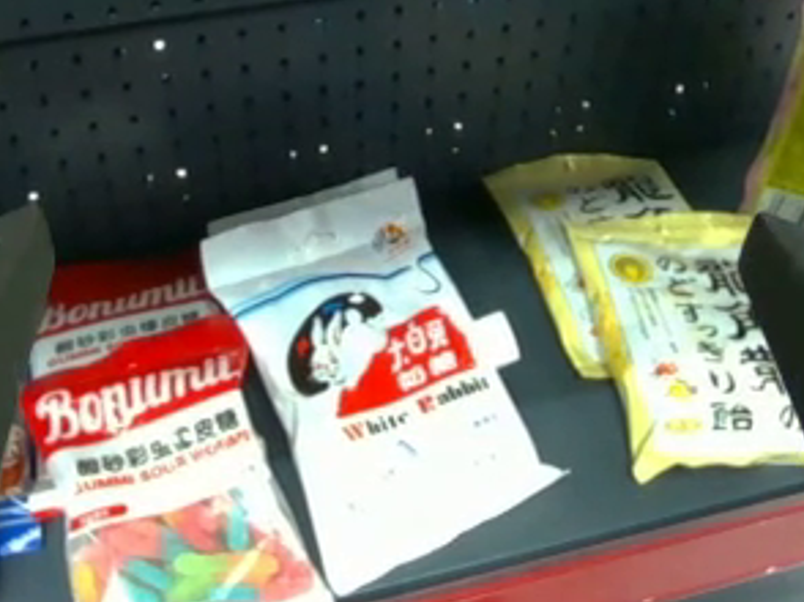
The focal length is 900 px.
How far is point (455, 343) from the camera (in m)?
0.509
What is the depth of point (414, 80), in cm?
59.2
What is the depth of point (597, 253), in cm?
57.6
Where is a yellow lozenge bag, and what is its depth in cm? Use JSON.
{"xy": [685, 346], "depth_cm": 52.6}
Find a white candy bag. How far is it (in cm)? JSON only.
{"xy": [419, 461], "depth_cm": 47.6}
